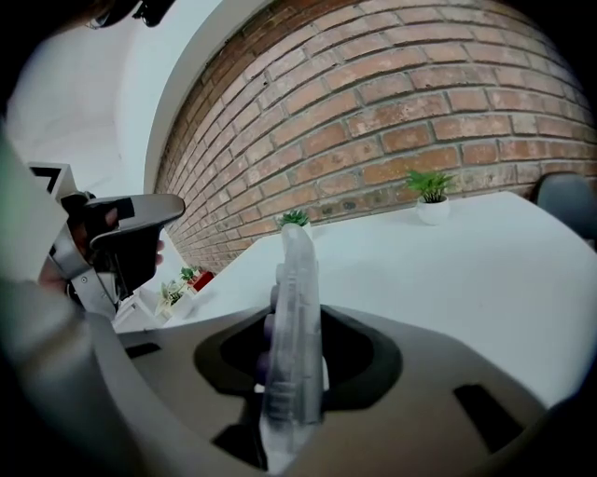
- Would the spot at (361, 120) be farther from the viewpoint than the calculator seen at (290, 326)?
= Yes.
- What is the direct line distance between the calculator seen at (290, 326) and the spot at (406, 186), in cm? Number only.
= 35.0
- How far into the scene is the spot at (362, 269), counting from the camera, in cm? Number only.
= 18.9
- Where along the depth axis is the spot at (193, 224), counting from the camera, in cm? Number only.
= 81.2
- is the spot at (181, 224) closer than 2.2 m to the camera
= Yes.
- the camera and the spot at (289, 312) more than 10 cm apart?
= No.
